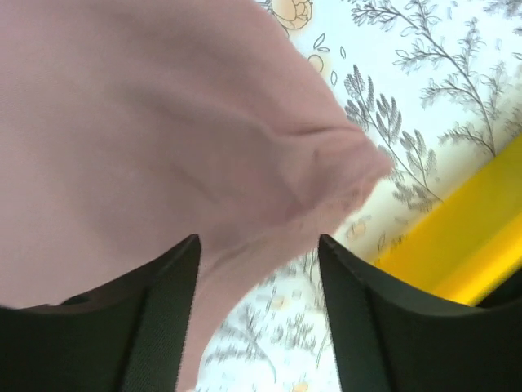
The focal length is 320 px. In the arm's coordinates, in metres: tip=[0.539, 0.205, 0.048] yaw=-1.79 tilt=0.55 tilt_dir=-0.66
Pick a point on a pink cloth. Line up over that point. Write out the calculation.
Pink cloth: pixel (161, 120)
Spot straight below the gripper: (247, 219)
Error right in the image ≈ -0.038 m
Error up in the image ≈ 0.053 m
Image right, in the arm's axes = (cos(yaw), sin(yaw)) = (cos(-1.79), sin(-1.79)) = (-0.217, -0.976)
Image up, in the arm's axes = (-sin(yaw), cos(yaw)) = (0.976, -0.217)
Move = error right × image right + error up × image up = -0.038 × (-0.217, -0.976) + 0.053 × (0.976, -0.217) = (0.060, 0.026) m
Target = tip + move = (0.539, 0.205) + (0.060, 0.026) = (0.599, 0.231) m
Distance to move = √(0.060² + 0.026²) = 0.065 m
Lined up already (within 0.02 m)? 0.065 ≥ 0.02, so no
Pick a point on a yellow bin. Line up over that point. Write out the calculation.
Yellow bin: pixel (462, 251)
Spot straight below the gripper: (247, 219)
Error right in the image ≈ 0.108 m
Error up in the image ≈ -0.015 m
Image right, in the arm's axes = (cos(yaw), sin(yaw)) = (cos(-1.79), sin(-1.79)) = (-0.217, -0.976)
Image up, in the arm's axes = (-sin(yaw), cos(yaw)) = (0.976, -0.217)
Move = error right × image right + error up × image up = 0.108 × (-0.217, -0.976) + (-0.015) × (0.976, -0.217) = (-0.038, -0.102) m
Target = tip + move = (0.539, 0.205) + (-0.038, -0.102) = (0.501, 0.103) m
Distance to move = √((-0.038)² + (-0.102)²) = 0.109 m
Lined up already (within 0.02 m)? 0.109 ≥ 0.02, so no
